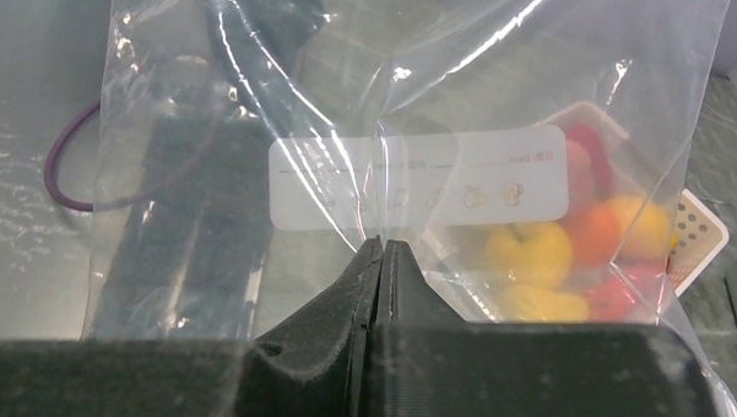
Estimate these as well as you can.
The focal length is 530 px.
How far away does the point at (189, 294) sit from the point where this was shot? 0.268 m
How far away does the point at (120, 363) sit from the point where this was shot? 0.035 m
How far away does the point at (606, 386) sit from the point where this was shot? 0.031 m
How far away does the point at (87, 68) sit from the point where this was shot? 0.545 m
